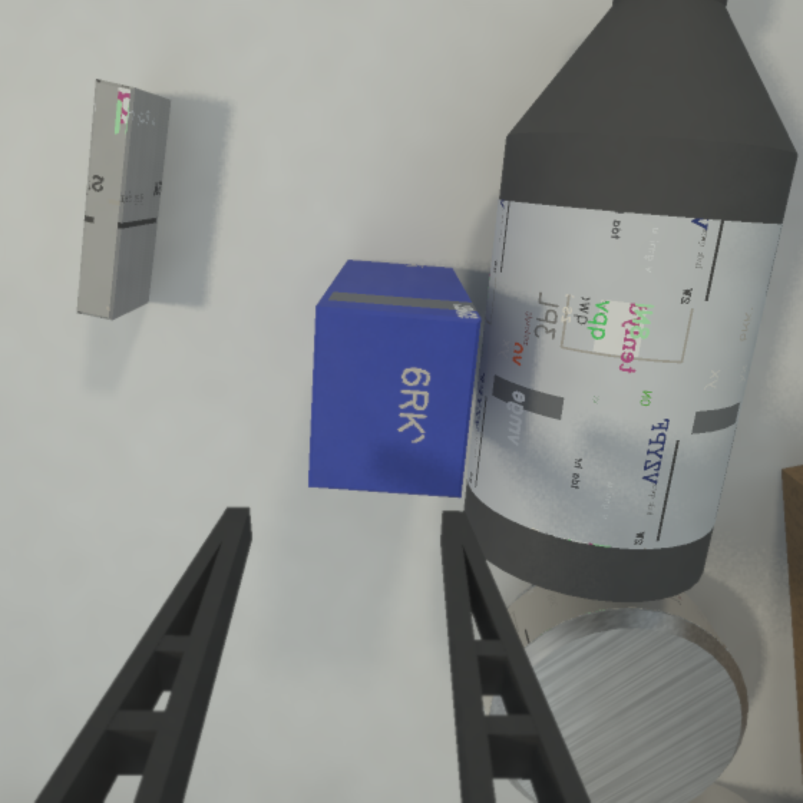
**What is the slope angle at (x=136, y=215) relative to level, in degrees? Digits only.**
90

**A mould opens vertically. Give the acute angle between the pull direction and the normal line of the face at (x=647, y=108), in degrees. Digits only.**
39

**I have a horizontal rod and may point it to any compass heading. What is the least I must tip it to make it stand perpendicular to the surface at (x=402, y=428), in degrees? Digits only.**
90

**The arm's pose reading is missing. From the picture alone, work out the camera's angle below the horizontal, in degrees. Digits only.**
73

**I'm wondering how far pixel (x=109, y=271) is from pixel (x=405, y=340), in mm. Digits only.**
98

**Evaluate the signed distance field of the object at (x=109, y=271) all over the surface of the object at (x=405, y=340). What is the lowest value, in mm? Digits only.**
59

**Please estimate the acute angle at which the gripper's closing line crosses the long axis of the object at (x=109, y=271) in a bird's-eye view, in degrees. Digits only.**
79

